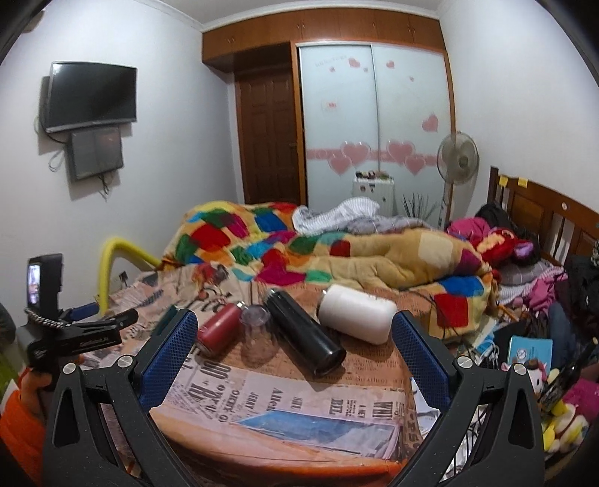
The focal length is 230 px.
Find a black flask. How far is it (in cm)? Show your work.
Position in the image: (305, 332)
Opposite edges: (289, 344), (314, 319)
Apparent size = sqrt((314 - 289)^2 + (344 - 319)^2) = 35 px
Real size: about 6.0 cm
Distance = focal length * real size / apparent size = 230 * 6.0 / 35 = 39.4 cm
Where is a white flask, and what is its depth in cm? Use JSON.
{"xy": [356, 313], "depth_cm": 37.2}
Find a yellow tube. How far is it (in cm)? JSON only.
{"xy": [105, 265], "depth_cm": 106.8}
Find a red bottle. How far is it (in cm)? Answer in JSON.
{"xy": [217, 330], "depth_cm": 38.3}
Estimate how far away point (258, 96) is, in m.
2.453
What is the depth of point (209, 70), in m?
1.947
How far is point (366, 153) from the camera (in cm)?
196.1
